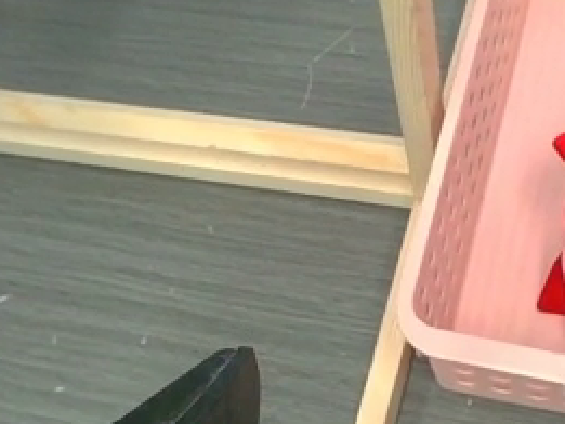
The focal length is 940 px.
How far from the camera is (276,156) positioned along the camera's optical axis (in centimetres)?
45.2

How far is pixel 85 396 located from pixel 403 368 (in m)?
0.146

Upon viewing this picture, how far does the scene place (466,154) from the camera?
0.394 meters

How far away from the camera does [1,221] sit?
49.5 centimetres

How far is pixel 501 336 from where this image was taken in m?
0.401

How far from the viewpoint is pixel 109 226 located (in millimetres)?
480

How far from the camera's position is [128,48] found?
1.762 ft

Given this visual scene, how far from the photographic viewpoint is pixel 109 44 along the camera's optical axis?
1.775 feet

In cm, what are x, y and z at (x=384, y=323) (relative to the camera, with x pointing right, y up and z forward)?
(4.4, -4.8, 39.8)

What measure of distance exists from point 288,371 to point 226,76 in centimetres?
17.2

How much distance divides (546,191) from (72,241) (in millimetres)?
232

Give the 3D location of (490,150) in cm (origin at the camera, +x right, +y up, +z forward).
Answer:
(10.0, 3.0, 44.1)

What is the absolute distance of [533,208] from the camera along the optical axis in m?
0.430

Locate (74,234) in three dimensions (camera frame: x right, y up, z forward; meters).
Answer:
(-0.099, -0.012, 0.482)

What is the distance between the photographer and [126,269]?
0.465 metres
